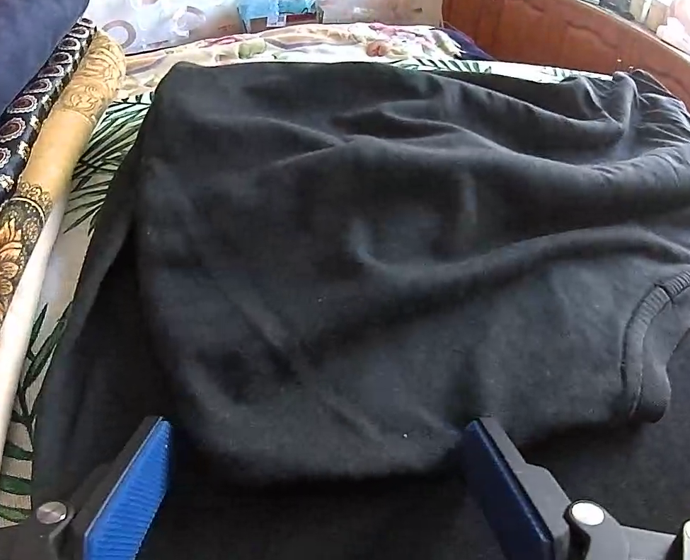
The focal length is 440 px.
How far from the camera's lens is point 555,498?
0.244 ft

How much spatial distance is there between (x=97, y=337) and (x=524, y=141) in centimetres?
22.4

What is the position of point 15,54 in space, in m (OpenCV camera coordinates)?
(-0.135, -0.100, 0.127)

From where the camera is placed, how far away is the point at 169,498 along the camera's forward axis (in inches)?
4.18

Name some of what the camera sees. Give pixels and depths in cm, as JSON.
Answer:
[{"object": "black shirt", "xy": [401, 236], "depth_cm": 15.7}, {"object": "ribbed neckline", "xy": [649, 335], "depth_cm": 14.0}]

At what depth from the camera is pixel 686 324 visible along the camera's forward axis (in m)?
0.148

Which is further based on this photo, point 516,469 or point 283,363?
point 283,363

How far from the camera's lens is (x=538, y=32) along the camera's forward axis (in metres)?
1.355

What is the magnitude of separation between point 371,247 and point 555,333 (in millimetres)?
71

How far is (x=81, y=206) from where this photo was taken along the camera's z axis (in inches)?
6.92

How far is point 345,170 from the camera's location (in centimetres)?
16.4

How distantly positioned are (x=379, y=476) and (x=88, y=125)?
0.208 m

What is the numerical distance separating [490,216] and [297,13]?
170.3 centimetres

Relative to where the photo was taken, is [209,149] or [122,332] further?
[209,149]

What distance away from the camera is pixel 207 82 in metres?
0.204

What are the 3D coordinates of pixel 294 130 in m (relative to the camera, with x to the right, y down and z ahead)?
(-0.021, -0.065, 0.181)

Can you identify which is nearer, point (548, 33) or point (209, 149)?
point (209, 149)

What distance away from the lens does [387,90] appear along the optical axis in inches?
8.53
